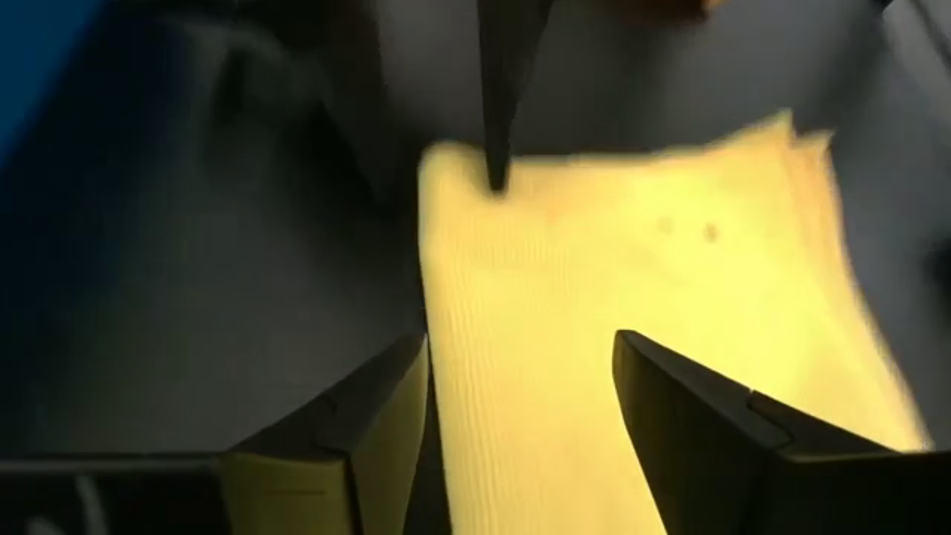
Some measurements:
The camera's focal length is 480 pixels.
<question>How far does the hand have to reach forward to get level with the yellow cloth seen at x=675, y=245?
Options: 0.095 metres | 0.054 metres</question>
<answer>0.095 metres</answer>
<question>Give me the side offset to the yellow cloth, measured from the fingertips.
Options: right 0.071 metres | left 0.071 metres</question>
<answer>right 0.071 metres</answer>
